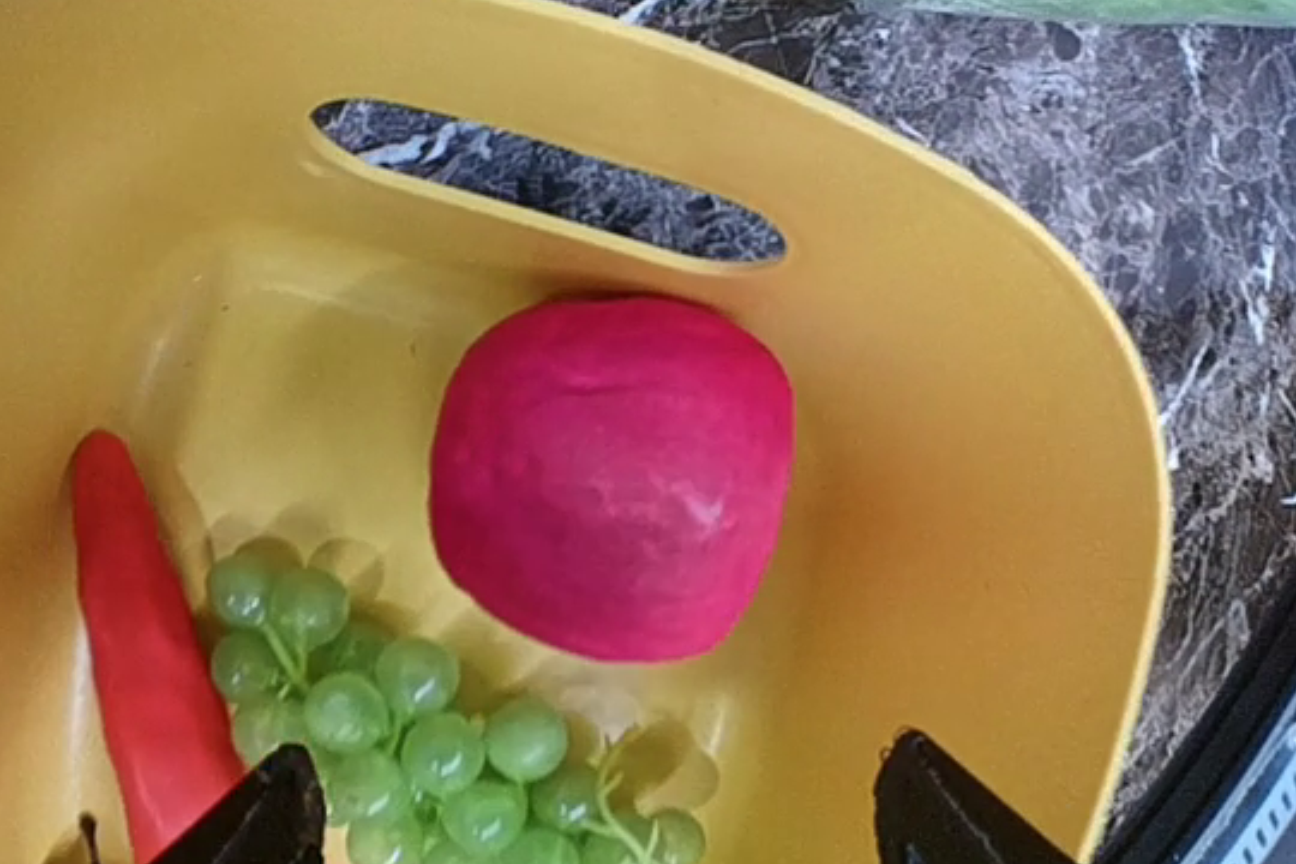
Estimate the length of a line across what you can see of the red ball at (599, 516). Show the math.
Real span ≈ 6.7 cm
Endpoints: (571, 650), (646, 298)
Apparent span = sqrt((646 - 571)^2 + (650 - 298)^2) = 360 px
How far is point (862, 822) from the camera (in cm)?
14.7
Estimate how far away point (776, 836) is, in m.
0.176
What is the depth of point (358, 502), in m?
0.194
